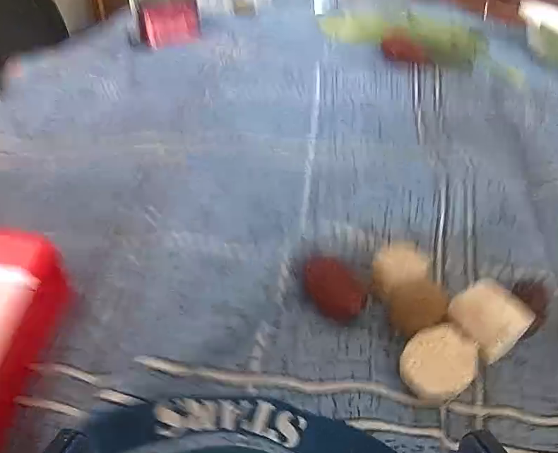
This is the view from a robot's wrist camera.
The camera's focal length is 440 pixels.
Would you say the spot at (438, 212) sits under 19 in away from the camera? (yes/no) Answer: Yes.
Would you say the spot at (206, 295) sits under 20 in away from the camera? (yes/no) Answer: Yes.
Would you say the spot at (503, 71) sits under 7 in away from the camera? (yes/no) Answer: No.
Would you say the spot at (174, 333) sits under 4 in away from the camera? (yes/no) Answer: No.
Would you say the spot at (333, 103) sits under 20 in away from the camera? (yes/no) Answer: Yes.
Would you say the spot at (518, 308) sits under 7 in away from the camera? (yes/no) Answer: Yes.
